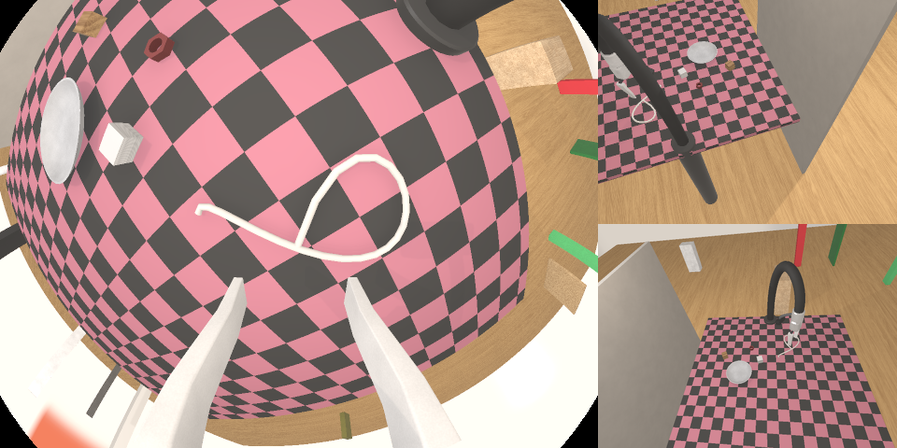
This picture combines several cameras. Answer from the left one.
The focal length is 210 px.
Input: need to line up on the block at (120, 143), how much each way
In centimetres, please.
Output: 15.6 to the left and 10.2 up
Input: What's the distance between the gripper's fingertips and the nut in centimetres?
Output: 25.5
Input: For alignment with the bowl, how should the TCP move sideways and vertically in the tool frame in centimetres?
Output: 28.8 to the left and 13.5 up
Input: I need the approach-axis distance from the fingertips to the block at (120, 143). In centimetres, please.
Output: 5.3
Input: What advance is still needed to bring the fingertips level with the bowl in centimetres?
Output: 8.5
